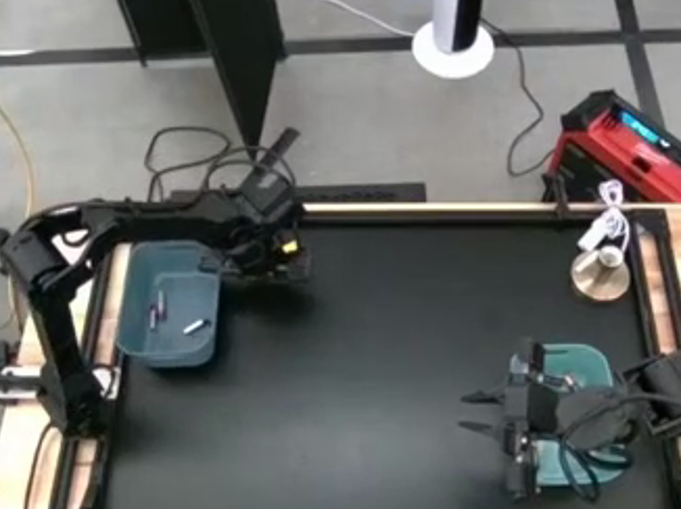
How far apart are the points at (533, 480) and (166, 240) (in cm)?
52.6
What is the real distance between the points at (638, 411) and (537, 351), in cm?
13.9
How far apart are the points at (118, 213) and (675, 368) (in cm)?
63.4
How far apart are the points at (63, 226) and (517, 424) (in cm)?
55.9
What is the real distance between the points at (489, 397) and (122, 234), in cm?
47.2
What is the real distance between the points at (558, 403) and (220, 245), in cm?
48.0
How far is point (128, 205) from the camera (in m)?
0.781
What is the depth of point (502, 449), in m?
0.765
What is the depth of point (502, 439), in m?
0.768
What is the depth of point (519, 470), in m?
0.746
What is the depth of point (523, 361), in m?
0.783
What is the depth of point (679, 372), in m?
0.696
